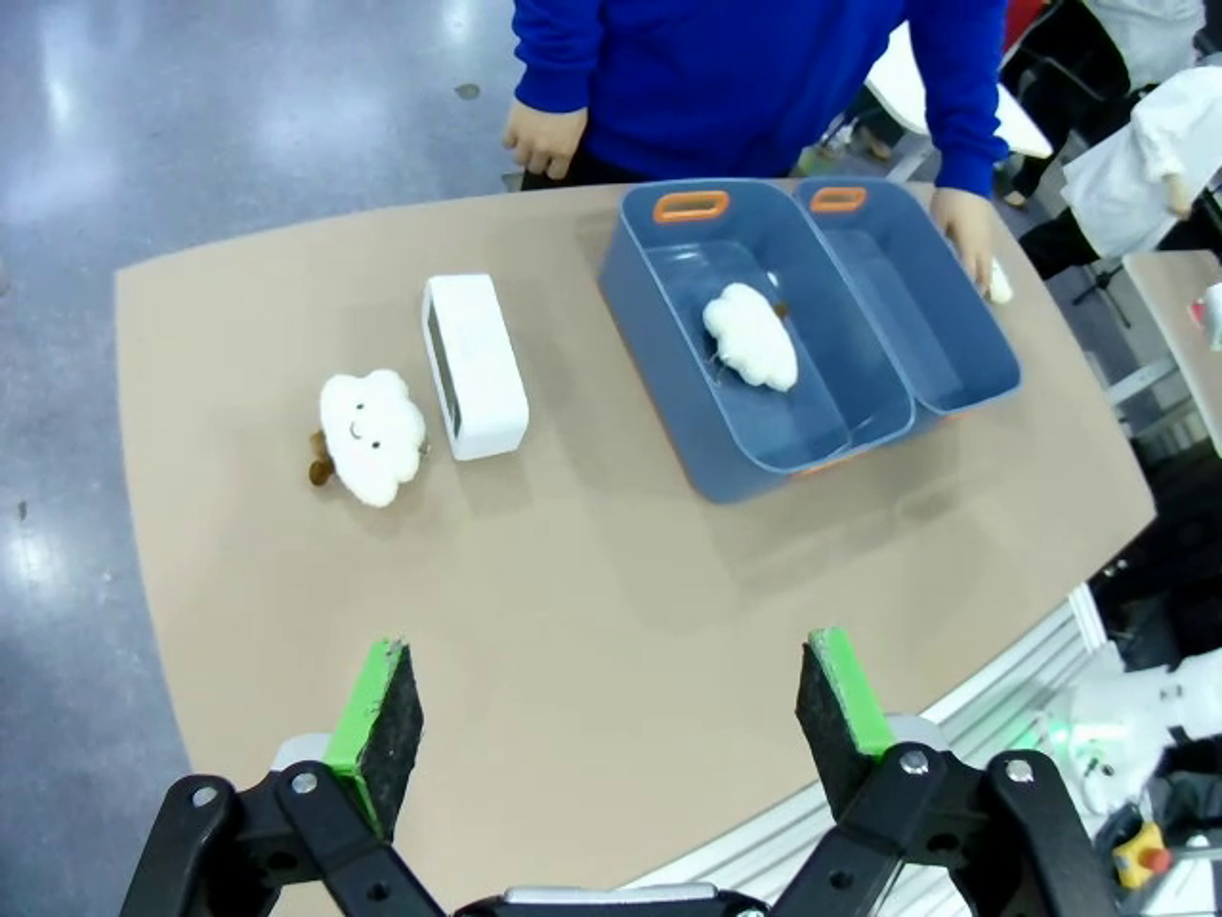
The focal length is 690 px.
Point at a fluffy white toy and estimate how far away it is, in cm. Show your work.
Position in the image: (753, 339)
Edge pixels: (713, 300), (795, 382)
Size in the image = √((795 − 713)² + (382 − 300)²) = 116 px
Physical size ≈ 10.4 cm
Distance from the camera = focal length × physical size / size in the image = 690 × 10.4 / 116 = 61.9 cm
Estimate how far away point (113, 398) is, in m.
1.24
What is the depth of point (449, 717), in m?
0.45
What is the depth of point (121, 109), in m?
1.49
